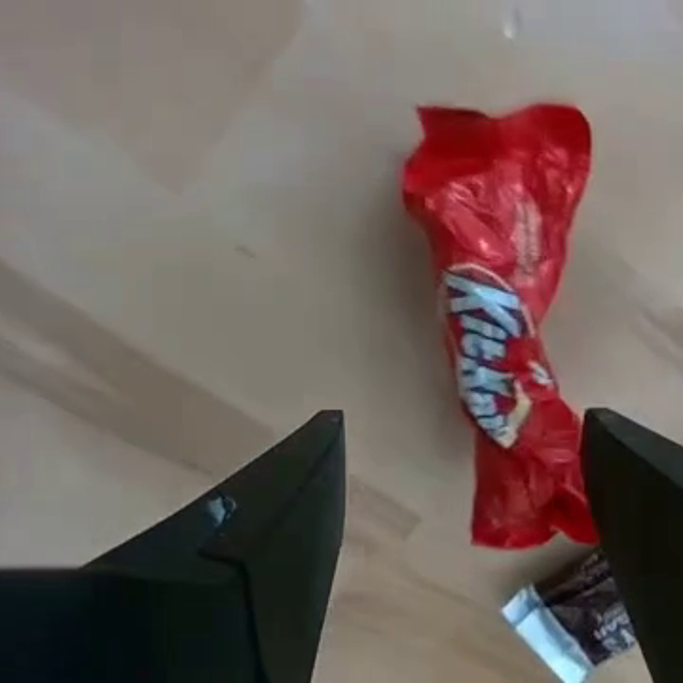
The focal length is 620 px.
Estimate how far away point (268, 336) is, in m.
0.134
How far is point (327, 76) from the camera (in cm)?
12.1
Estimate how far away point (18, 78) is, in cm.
11.5
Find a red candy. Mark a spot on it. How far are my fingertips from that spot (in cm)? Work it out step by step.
Where the fingertips would meet: at (481, 445), depth ~ 10.9 cm
Red candy: at (501, 342), depth ~ 10.9 cm
Forward = object depth - fingertip depth = 10.9 - 10.9 = 0.0 cm
Right of the fingertips ~ 0.4 cm
Down from the fingertips ~ -1.8 cm
Straight-line distance = sqrt(forward**2 + right**2 + down**2) = sqrt(0.0**2 + 0.4**2 + (-1.8)**2) = 1.8 cm
